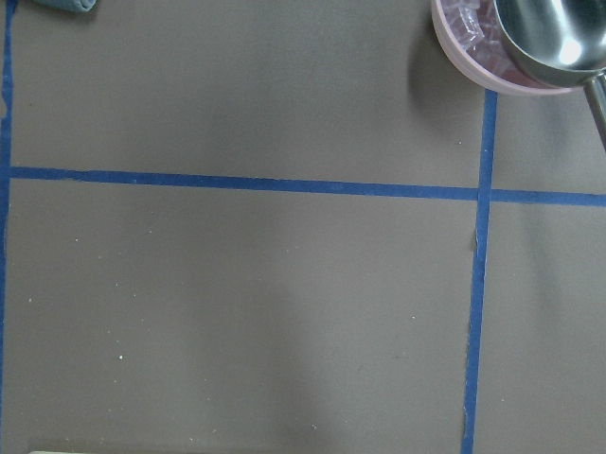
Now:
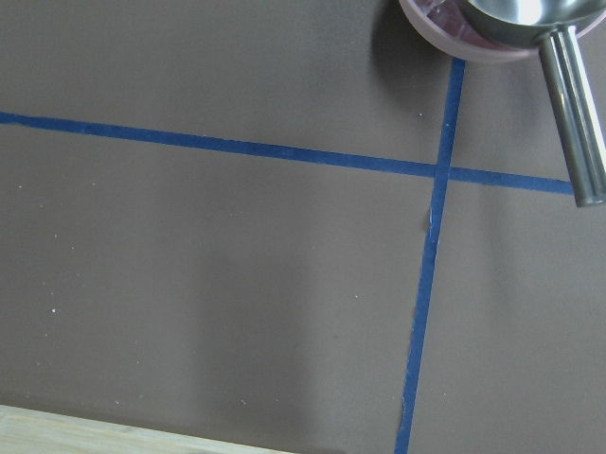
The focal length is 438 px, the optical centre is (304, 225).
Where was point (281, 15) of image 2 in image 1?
[321, 57]
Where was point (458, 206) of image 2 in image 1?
[501, 225]
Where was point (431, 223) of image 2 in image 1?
[477, 243]
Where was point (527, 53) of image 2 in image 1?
[568, 90]
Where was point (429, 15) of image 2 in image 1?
[468, 52]
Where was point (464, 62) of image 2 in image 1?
[497, 94]
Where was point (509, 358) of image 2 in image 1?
[559, 362]
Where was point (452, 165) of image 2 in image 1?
[492, 187]
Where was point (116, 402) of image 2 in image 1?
[191, 439]
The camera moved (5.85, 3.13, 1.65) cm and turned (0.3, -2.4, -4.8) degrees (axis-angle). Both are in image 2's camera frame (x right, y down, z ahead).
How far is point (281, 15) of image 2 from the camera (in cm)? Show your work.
In image 1: (321, 57)
Lens distortion: small
Without the rotation = (321, 57) rotated by (-0.3, 2.4, 4.8) degrees = (353, 62)
Parallax in x = 353 − 281 = 72 px
Pixels from centre = 353 − 304 = 49 px
Depth = (focal length × move right − pixels from centre × move ahead) / parallax = (438 × 5.85 − 49 × 1.65) / 72 = (2562.3 − 80.85) / 72 = 2481.45 / 72 = 34.5 cm
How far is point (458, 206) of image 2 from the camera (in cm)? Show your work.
In image 1: (501, 225)
Lens distortion: small
Without the rotation = (501, 225) rotated by (-0.3, 2.4, 4.8) degrees = (523, 245)
Parallax in x = 523 − 458 = 65 px
Pixels from centre = 523 − 304 = 219 px
Depth = (focal length × move right − pixels from centre × move ahead) / parallax = (438 × 5.85 − 219 × 1.65) / 65 = (2562.3 − 361.35) / 65 = 2200.95 / 65 = 33.9 cm
